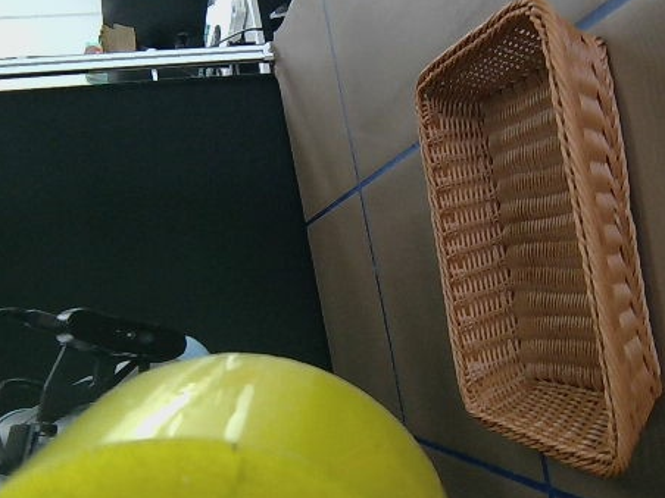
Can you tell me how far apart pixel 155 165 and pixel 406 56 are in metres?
0.73

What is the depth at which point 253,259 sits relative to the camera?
1.43m

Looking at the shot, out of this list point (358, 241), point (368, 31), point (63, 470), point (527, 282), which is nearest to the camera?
point (63, 470)

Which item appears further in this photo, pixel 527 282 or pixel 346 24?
pixel 346 24

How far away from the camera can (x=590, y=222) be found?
44.0 cm

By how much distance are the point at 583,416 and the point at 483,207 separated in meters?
0.22

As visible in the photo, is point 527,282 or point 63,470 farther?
point 527,282

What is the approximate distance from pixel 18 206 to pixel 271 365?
4.354 ft

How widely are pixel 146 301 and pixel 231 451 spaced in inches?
51.65

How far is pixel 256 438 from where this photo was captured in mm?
112

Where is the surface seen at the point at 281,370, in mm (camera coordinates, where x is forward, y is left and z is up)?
(142, 10, -25)

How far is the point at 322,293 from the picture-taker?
4.657 feet

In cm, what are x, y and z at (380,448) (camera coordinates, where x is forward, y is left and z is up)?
(12.9, -0.9, -3.8)

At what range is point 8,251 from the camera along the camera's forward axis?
4.327 feet

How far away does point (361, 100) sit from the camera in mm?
1010

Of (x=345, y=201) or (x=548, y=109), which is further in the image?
(x=345, y=201)

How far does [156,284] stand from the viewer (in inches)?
54.25

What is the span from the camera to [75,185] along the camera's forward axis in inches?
53.57

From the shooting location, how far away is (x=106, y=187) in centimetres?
137.4

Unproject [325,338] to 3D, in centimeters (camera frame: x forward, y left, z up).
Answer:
(144.3, 1.3, -19.0)

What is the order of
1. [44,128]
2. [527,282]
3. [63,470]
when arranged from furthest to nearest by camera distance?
[44,128]
[527,282]
[63,470]

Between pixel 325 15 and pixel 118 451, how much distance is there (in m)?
1.08

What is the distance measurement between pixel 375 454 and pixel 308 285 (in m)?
1.32
